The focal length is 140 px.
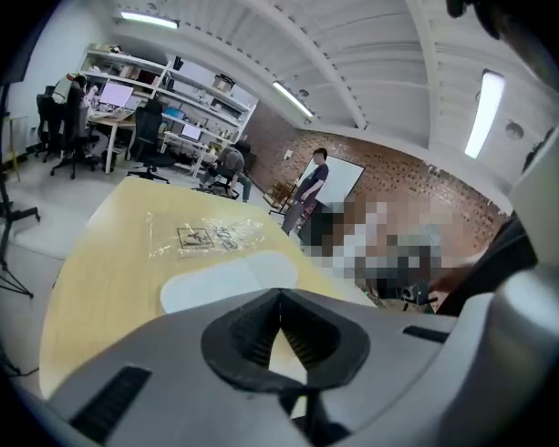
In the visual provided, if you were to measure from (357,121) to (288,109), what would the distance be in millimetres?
1950

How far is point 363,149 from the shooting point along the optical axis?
2.36 m

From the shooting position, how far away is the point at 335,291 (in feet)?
1.26

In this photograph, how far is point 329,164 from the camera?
95.42 inches

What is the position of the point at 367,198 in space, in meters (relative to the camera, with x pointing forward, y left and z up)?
(2.259, -1.604, 0.451)

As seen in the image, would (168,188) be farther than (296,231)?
No

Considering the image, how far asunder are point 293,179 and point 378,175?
2139mm

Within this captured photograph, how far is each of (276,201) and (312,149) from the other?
1695 mm

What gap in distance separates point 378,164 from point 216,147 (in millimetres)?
3329

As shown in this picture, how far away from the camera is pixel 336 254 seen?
229.2 centimetres

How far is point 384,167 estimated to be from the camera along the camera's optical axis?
205.4 cm

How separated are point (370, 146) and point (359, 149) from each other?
23.8cm

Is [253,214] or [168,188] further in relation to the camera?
[253,214]

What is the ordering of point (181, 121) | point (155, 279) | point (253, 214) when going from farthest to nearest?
point (181, 121) > point (253, 214) > point (155, 279)

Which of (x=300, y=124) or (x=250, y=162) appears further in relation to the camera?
(x=250, y=162)

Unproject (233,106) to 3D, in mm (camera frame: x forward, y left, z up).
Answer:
(2468, 1030, 2680)

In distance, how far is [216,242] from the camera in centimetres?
32.4

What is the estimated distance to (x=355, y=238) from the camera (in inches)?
85.60

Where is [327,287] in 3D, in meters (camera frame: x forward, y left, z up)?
(0.387, -0.148, -0.196)

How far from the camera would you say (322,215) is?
248.3 centimetres

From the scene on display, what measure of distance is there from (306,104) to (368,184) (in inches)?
109.23

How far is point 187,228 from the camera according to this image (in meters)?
0.31

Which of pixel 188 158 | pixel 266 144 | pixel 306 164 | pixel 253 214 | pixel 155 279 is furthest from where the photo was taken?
pixel 266 144
